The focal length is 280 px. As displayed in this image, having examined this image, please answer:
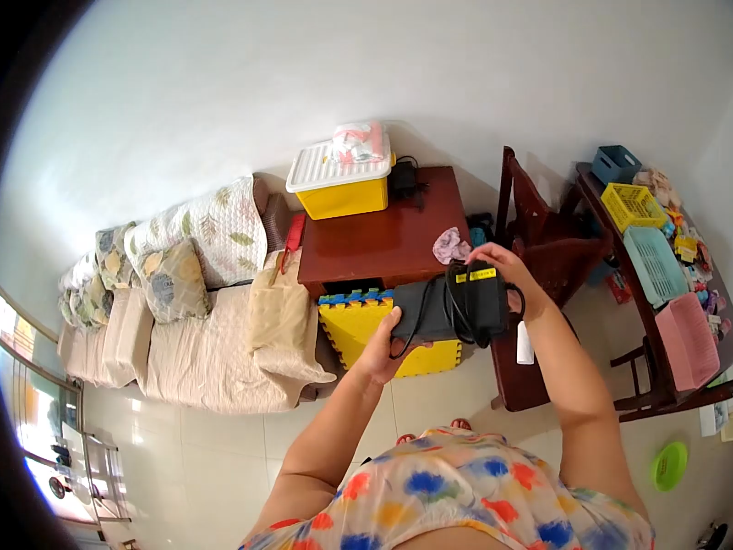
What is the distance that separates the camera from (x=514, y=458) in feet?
0.82

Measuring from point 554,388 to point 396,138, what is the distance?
3.730 feet

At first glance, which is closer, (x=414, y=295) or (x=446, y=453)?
(x=446, y=453)

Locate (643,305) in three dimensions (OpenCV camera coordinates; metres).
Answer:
(1.075, 0.114, 0.697)

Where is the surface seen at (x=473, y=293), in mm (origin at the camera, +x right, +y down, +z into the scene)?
(142, 24, 356)

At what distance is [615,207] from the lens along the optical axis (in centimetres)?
84.0

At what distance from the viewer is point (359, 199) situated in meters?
1.04

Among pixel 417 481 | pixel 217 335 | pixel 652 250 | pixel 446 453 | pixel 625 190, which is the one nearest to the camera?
pixel 417 481

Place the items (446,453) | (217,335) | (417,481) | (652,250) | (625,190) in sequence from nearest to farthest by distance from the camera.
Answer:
1. (417,481)
2. (446,453)
3. (652,250)
4. (625,190)
5. (217,335)

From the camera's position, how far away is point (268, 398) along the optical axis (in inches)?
44.40

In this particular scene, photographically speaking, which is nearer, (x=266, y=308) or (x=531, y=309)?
(x=531, y=309)

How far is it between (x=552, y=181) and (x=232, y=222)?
167.6 cm

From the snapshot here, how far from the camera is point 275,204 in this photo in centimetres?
123.9

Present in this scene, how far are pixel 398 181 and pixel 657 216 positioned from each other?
1.28 meters

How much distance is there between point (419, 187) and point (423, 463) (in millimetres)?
1019

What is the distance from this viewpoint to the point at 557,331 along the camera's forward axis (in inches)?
13.50

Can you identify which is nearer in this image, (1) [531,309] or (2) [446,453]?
(2) [446,453]

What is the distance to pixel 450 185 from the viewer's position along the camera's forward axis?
1.06 meters

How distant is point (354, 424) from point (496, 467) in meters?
0.22

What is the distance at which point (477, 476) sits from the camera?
23.2 centimetres

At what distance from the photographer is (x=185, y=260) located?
1299 mm

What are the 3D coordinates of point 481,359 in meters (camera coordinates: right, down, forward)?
(0.636, 0.479, 1.437)

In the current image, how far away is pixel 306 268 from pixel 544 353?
2.815ft
